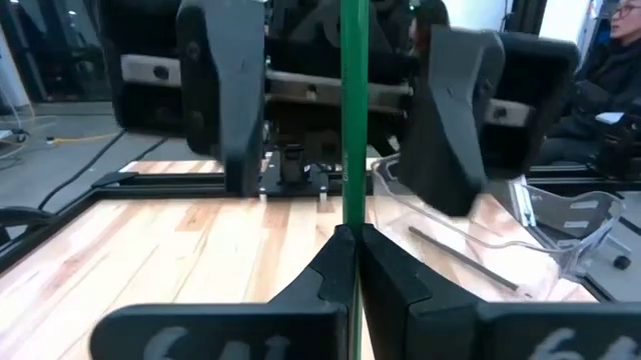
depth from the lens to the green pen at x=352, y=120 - 95 mm.
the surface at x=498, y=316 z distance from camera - 35 mm.
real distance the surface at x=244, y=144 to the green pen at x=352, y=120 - 40 mm.
